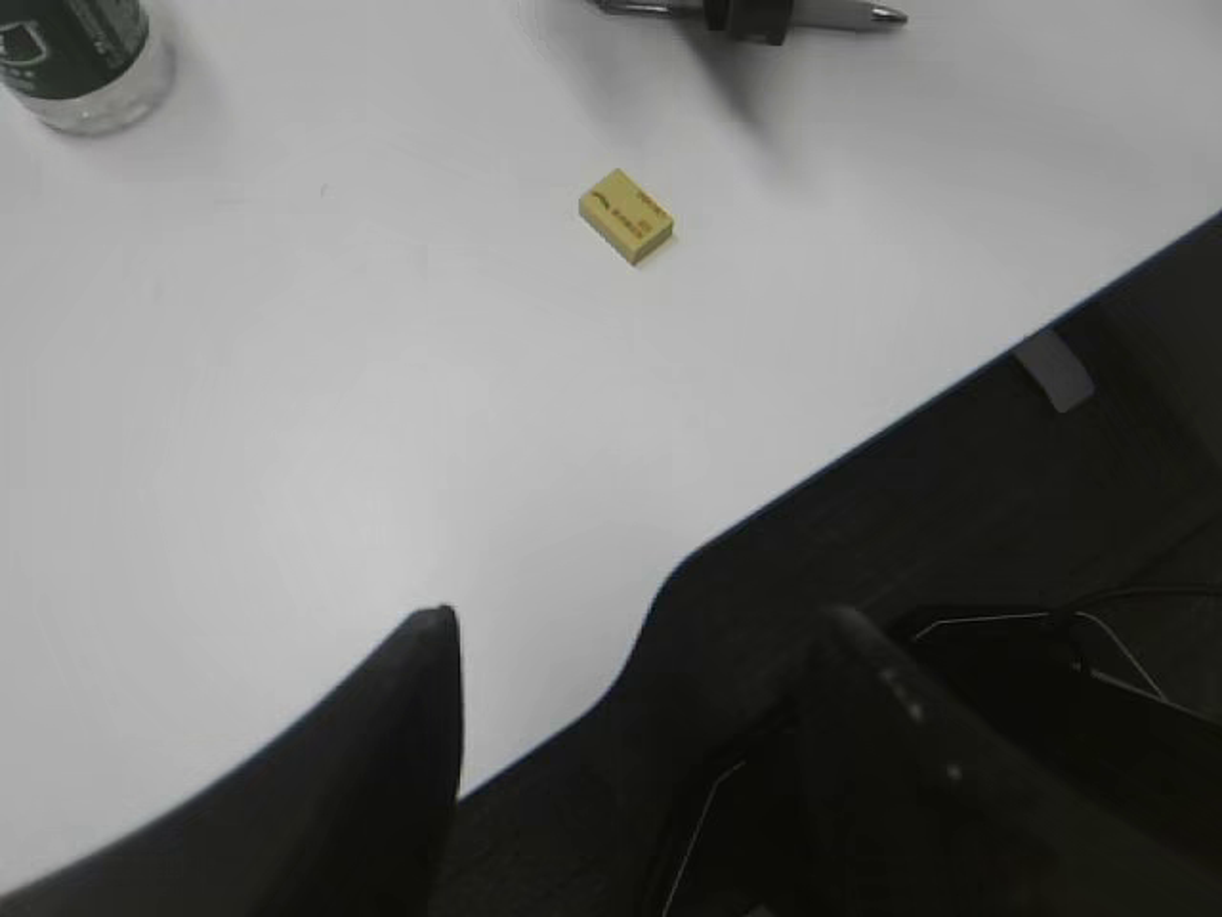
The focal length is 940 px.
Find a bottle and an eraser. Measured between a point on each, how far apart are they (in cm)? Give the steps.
Bottle: at (86, 65), depth: about 33.4 cm
Eraser: at (617, 209), depth: about 35.2 cm
Gap in the image plane: about 19.3 cm
Depth gap = 35.2 - 33.4 = 1.8 cm
Total distance = sqrt(gap in the image plane^2 + depth gap^2) = sqrt(19.3^2 + 1.8^2) = 19.4 cm
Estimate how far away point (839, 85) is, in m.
0.386
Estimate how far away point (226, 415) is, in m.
0.328
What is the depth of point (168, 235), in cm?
35.2
